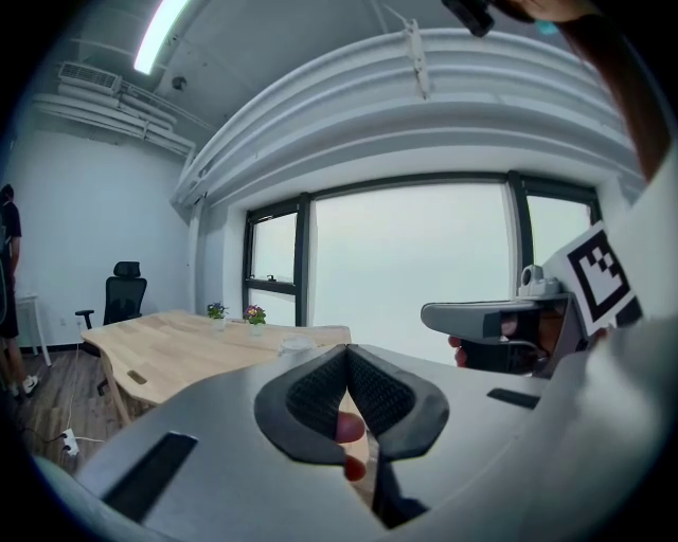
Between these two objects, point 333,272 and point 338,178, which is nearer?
point 338,178

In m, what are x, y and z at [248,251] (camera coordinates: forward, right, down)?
(1.799, -1.150, -0.222)

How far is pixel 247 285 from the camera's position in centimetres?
181.5

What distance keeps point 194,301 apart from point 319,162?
2.345 meters

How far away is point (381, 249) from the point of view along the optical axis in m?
1.176

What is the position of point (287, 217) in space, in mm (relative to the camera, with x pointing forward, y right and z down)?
(1568, -562, -540)

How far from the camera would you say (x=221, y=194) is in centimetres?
166.9

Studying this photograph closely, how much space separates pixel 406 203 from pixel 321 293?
1.021 metres

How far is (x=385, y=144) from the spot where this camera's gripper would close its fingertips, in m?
1.116

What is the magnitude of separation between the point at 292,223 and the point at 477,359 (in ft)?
5.401

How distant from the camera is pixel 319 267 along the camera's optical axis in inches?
56.06

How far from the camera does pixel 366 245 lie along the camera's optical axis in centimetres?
123.1

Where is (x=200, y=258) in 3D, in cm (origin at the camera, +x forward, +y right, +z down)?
(183.4, -200.3, -15.1)

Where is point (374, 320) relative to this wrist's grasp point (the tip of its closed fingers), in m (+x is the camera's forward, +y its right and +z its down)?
(1.089, 0.246, 0.344)

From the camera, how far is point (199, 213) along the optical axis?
1724 millimetres

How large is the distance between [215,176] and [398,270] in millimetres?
1965

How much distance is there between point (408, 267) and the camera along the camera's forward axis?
3.580 ft

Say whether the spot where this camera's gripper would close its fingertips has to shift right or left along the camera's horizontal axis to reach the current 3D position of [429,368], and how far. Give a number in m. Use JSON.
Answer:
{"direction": "right", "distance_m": 0.034}

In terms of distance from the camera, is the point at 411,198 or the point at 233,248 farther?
the point at 233,248

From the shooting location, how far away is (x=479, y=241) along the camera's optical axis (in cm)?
87.5

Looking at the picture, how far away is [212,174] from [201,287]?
60.77 inches

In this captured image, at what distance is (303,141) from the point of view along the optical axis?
0.994 m

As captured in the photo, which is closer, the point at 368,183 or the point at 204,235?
the point at 368,183

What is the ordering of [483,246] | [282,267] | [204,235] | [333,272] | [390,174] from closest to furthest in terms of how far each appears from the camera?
[483,246], [390,174], [333,272], [282,267], [204,235]

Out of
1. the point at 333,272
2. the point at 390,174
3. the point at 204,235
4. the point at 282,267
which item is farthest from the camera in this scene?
the point at 204,235

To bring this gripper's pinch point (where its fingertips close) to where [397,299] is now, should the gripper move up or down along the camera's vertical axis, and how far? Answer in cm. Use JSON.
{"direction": "down", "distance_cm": 16.4}

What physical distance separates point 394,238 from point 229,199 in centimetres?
190.5
